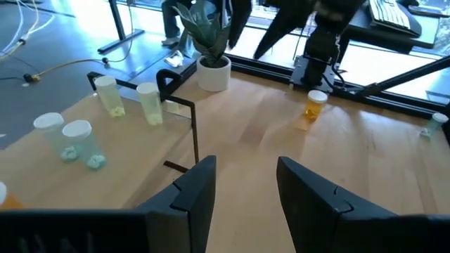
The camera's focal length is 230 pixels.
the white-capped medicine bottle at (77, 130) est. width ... 24 millimetres
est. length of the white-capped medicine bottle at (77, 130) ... 67 millimetres
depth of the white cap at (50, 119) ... 258 millimetres
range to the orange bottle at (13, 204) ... 196 millimetres
